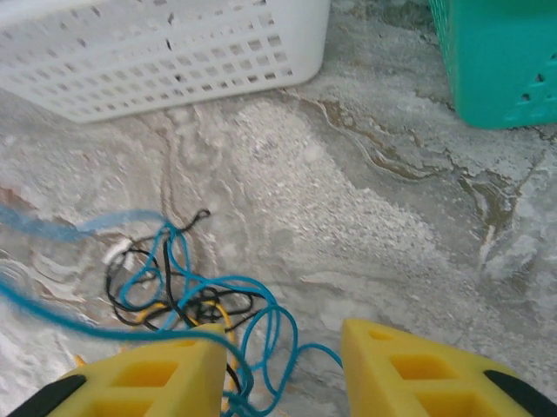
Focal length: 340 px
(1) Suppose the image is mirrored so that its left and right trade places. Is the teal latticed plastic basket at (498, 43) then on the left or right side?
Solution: left
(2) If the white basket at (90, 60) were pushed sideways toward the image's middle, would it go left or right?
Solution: right
